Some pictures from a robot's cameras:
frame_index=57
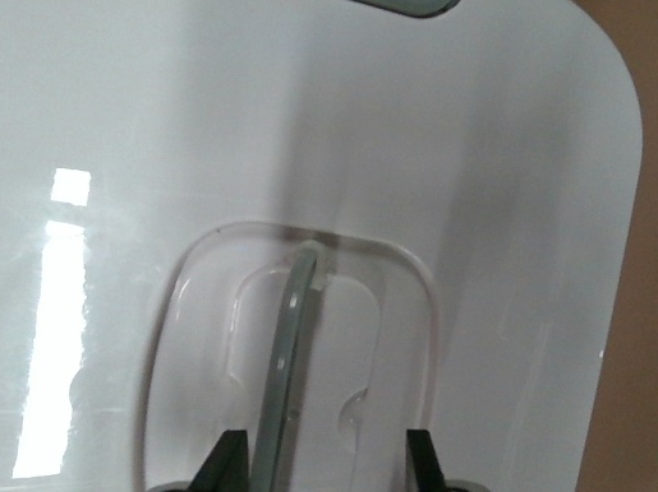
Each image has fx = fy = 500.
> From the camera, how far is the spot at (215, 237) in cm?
17.5 centimeters.
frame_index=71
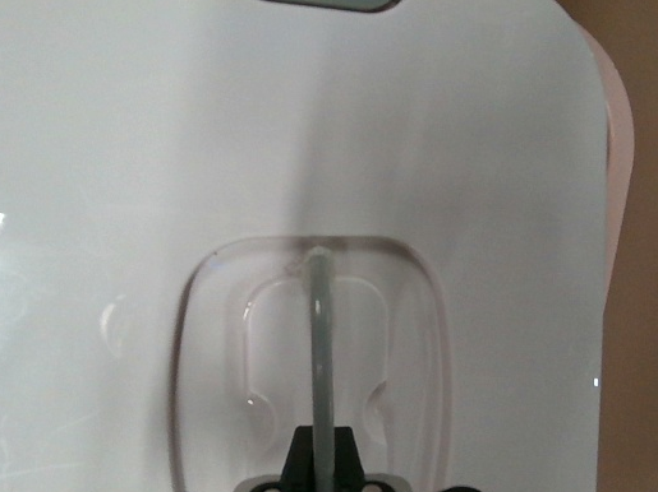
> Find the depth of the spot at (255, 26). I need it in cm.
18.6 centimeters.
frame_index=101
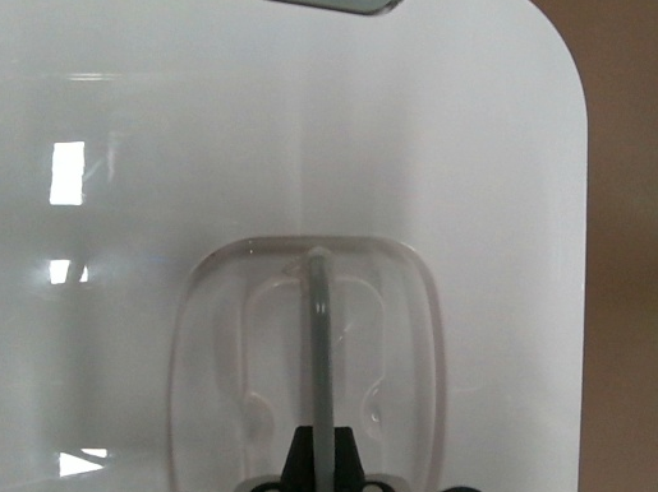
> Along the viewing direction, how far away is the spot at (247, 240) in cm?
17.2 centimeters.
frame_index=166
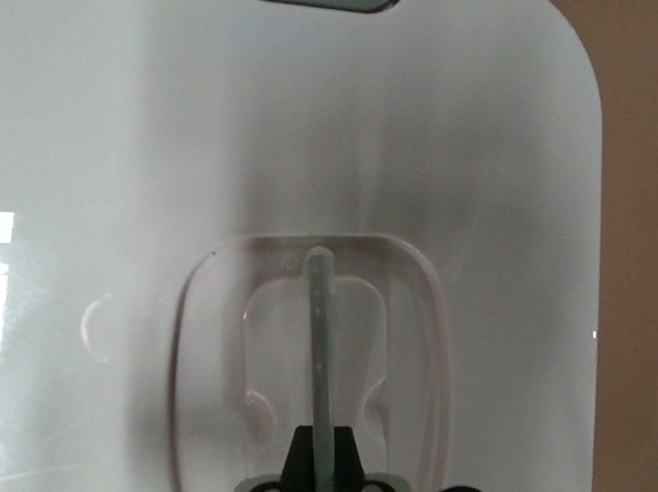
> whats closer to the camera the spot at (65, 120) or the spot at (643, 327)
The spot at (65, 120).
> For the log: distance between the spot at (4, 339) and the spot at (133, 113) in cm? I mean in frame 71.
8.8 centimeters.
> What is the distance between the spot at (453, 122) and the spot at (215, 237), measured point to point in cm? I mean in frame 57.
9.8 centimeters.
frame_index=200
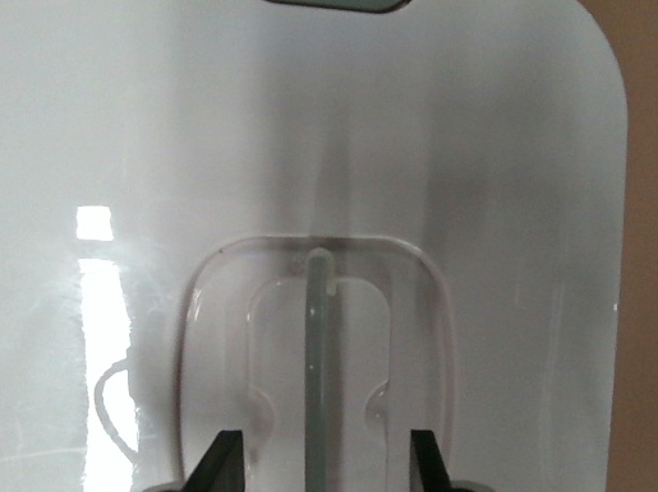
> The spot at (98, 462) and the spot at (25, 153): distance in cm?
10.5 centimeters.
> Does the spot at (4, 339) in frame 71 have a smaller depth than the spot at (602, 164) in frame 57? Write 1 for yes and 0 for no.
1
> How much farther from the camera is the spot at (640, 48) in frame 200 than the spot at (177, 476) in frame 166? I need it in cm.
16.4 centimeters.
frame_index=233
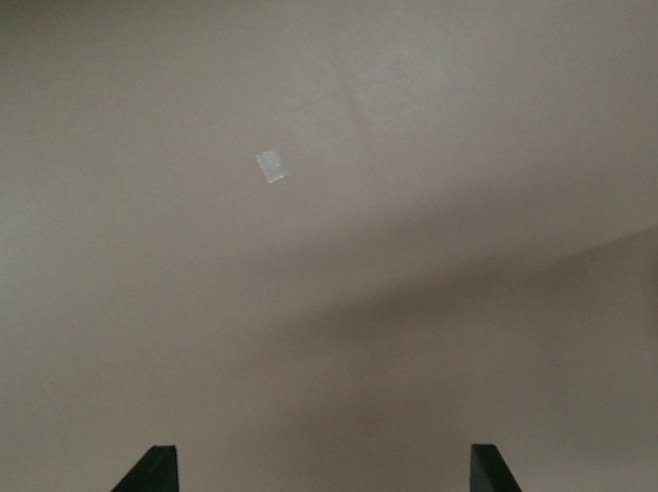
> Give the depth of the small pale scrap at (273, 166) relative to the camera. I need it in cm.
49.5 centimeters.
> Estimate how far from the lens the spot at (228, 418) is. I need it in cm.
56.6 centimeters.
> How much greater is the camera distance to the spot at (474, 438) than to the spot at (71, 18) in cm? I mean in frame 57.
3.5 centimeters.
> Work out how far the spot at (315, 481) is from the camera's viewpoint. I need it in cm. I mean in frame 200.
18.0 centimeters.
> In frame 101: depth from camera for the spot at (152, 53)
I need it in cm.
16.3 centimeters.
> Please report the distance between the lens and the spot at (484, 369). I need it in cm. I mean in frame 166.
19.2 centimeters.
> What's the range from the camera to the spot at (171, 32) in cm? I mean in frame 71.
18.0 centimeters.
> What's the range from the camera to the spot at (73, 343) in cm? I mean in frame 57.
16.7 centimeters.
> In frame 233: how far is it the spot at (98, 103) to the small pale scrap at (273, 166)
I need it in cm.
17.9 centimeters.
